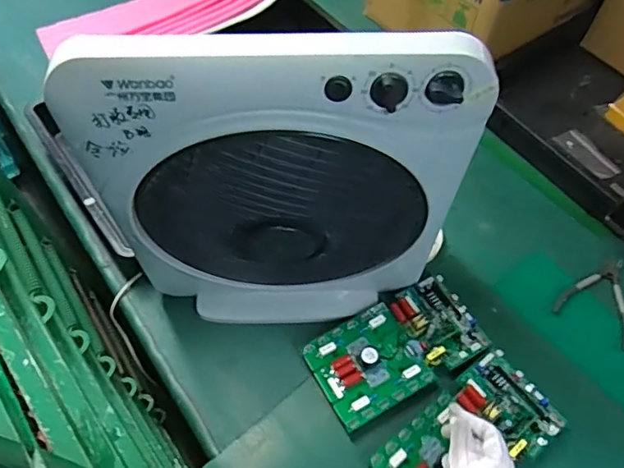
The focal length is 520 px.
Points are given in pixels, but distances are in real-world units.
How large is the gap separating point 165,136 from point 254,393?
0.384 meters

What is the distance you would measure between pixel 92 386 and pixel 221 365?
16.6 cm

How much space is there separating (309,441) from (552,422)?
299 mm

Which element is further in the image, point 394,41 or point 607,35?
point 607,35

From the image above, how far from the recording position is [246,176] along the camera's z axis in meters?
0.493

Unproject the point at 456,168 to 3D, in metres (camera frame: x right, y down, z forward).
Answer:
(0.142, -0.064, 0.505)

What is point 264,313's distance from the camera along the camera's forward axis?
0.748m

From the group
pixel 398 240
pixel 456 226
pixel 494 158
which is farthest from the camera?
pixel 494 158

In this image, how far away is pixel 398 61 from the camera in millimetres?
405

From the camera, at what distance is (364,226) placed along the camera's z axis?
0.575 m

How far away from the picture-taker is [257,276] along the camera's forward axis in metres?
0.686

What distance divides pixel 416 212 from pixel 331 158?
13.9cm

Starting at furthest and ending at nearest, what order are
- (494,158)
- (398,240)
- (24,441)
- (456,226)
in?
1. (494,158)
2. (456,226)
3. (398,240)
4. (24,441)

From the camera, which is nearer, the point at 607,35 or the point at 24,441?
the point at 24,441

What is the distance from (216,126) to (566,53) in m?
0.815

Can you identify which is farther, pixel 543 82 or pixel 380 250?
pixel 543 82

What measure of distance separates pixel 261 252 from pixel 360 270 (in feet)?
0.486

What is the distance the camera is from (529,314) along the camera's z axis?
732 mm

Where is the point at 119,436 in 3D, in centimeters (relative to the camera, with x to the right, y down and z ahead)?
(-23.9, 25.1, 64.1)

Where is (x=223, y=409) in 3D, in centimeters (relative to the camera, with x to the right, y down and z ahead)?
(-11.6, 22.9, 67.6)

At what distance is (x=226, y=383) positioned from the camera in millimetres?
696

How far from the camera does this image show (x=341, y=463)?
24.84 inches

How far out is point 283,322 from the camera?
2.445 feet
